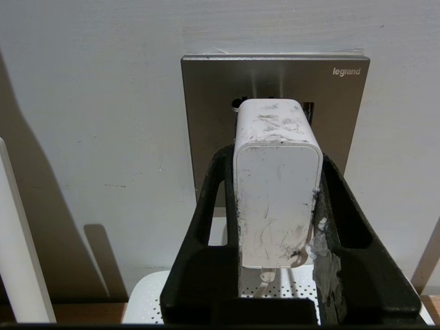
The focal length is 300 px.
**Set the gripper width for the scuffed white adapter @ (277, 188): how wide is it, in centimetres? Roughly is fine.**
3 centimetres.

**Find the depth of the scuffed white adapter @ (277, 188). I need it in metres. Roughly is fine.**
0.11 metres.

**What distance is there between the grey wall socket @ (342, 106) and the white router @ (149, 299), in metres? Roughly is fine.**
0.19 metres.

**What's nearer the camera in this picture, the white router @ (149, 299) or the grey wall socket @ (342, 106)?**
The grey wall socket.

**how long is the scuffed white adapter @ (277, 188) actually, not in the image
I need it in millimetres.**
73 millimetres.

